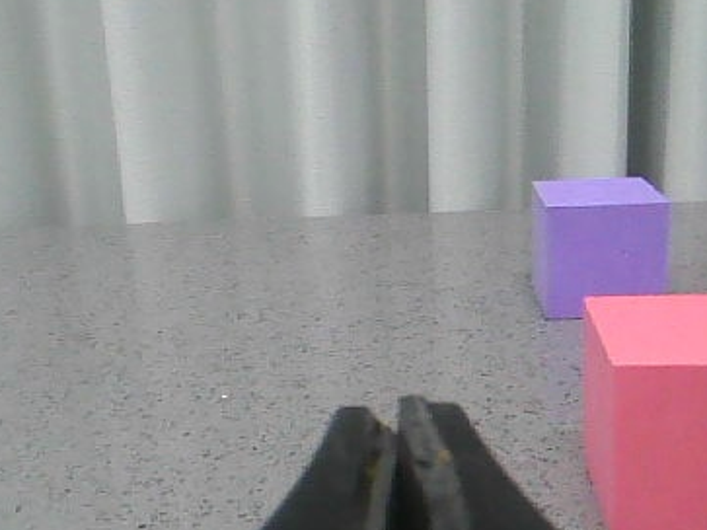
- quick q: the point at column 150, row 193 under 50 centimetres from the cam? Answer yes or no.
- No.
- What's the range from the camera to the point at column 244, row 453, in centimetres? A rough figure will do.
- 37 centimetres.
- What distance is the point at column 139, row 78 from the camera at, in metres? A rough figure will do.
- 0.70 metres.
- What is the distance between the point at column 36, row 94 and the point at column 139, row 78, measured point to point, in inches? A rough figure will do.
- 4 inches.
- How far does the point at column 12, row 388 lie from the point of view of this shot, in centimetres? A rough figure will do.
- 44 centimetres.
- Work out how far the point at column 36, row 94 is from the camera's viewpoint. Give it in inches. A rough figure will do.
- 29 inches.
